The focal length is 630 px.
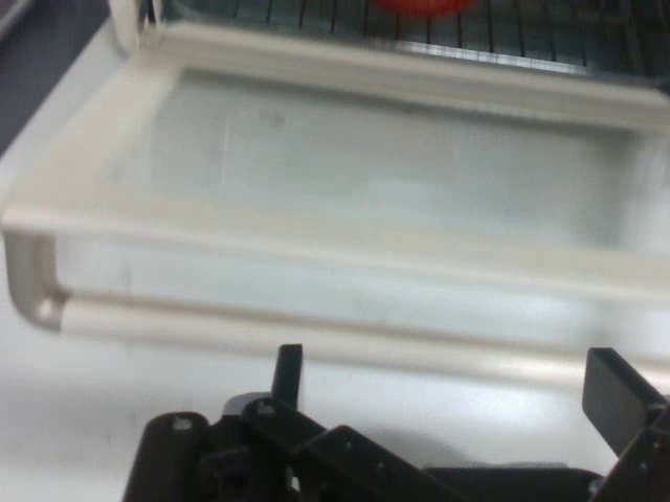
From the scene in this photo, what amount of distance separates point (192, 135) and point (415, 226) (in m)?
0.17

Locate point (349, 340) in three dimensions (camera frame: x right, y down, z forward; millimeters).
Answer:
(6, 37, 262)

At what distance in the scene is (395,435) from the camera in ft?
1.21

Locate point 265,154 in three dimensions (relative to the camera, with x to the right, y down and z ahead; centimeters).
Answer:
(-5.0, -6.9, 45.1)

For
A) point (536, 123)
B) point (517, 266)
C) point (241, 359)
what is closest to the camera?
point (517, 266)

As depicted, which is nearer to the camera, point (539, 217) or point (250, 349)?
point (250, 349)

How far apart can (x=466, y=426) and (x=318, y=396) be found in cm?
8.9

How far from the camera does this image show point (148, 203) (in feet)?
0.81

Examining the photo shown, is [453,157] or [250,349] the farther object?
[453,157]

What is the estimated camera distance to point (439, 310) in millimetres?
408

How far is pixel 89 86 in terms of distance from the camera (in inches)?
18.07

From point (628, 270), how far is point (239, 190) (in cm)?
26.1

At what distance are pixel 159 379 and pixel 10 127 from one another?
206 millimetres

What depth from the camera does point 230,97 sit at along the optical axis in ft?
1.54

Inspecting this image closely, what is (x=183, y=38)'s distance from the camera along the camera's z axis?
0.42 meters

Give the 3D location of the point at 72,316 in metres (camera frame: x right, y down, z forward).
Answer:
(-0.105, 0.027, 0.255)

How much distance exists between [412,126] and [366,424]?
228 mm

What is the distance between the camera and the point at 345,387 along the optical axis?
0.38 metres

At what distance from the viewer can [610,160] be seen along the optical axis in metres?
0.48

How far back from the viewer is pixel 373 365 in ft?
0.87

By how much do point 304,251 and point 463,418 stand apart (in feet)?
0.63

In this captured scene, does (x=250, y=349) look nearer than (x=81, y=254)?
Yes

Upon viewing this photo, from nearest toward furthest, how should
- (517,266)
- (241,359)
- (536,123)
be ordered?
(517,266)
(241,359)
(536,123)
